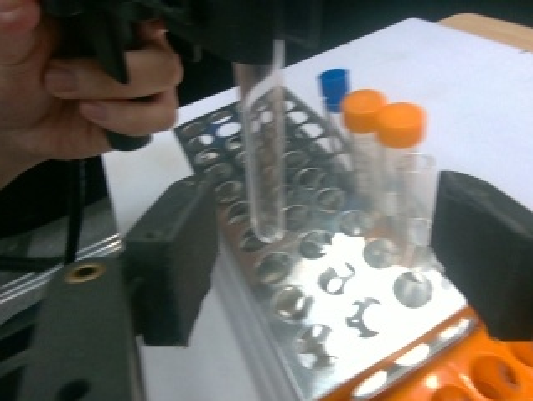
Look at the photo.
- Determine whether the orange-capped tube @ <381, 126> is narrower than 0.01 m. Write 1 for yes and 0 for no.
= 0
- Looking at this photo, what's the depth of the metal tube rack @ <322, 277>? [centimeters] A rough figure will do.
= 17
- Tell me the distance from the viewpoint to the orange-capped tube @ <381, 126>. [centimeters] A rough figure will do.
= 16
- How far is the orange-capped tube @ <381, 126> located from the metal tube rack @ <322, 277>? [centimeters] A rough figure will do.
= 7
